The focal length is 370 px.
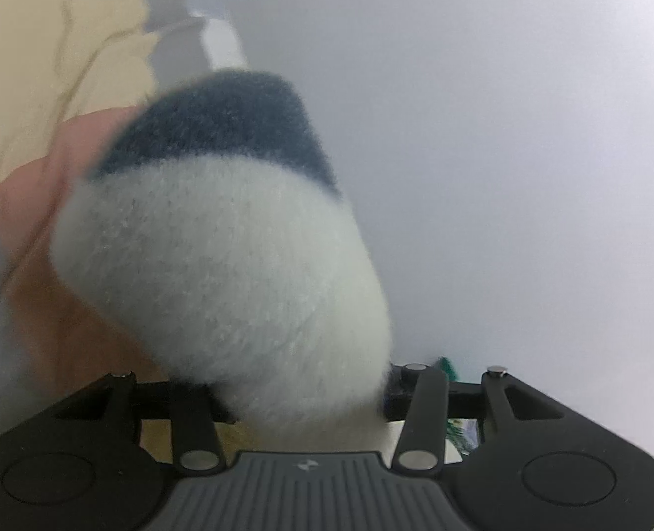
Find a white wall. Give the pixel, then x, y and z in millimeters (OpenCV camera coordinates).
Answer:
(509, 152), at (605, -368, 1056)

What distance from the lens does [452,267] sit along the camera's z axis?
4.053 feet

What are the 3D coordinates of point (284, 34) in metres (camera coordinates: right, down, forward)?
(-0.132, -0.745, 1.002)

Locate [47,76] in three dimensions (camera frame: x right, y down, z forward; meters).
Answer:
(-0.213, -0.143, 0.188)

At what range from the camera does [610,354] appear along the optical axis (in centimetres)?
128.9

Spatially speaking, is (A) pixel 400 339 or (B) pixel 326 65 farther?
(A) pixel 400 339

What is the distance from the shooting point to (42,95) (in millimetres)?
185

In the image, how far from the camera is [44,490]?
0.038m

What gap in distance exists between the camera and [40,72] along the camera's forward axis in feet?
0.594

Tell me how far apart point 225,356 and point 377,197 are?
1137 mm

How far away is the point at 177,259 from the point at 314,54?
1156 mm

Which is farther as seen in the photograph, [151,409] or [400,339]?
[400,339]

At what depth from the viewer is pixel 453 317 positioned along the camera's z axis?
131.0 cm

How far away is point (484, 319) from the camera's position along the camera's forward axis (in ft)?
4.256

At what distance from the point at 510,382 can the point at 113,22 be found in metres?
0.437

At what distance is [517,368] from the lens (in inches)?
54.05

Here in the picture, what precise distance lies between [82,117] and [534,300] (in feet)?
4.732

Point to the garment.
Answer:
(231, 270)

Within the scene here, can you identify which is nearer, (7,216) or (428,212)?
(7,216)
